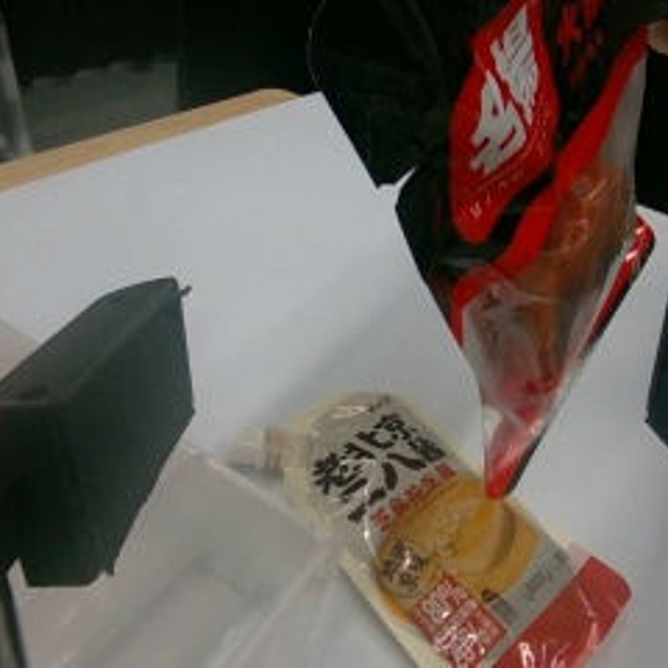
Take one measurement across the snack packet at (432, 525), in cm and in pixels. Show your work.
Physical span ≈ 7.0 cm
Edges: (372, 602), (472, 476)
Span in the image = √((472 - 372)² + (602 - 476)²) = 161 px
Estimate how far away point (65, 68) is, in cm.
220.7
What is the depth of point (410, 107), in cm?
9.4
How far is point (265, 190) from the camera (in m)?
0.48
